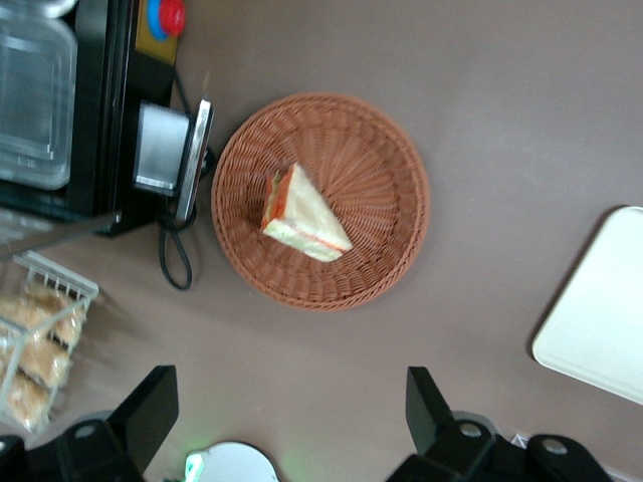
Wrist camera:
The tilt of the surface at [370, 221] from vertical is 86 deg.
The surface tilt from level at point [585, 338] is 0 deg.
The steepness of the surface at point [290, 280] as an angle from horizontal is 48 deg.
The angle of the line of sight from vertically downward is 15 deg.
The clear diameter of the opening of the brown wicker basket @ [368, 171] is 10.7 inches.
